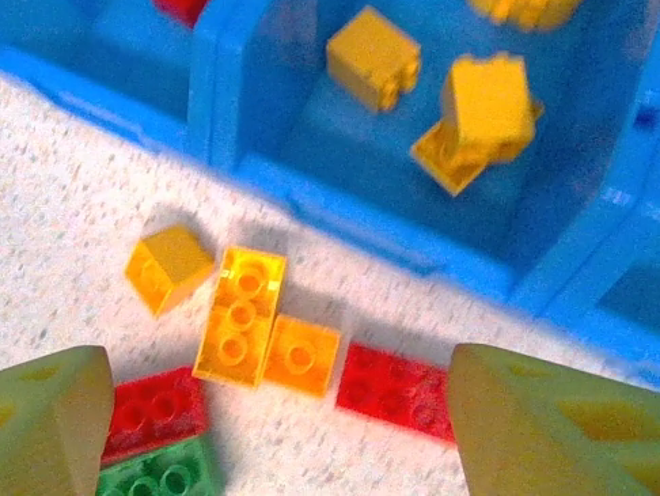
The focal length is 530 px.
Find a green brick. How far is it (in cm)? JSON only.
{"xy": [179, 469], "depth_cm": 24.3}
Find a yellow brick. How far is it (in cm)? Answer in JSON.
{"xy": [372, 57], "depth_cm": 27.7}
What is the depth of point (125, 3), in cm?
34.9
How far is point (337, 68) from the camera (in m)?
0.294
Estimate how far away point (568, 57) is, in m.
0.294
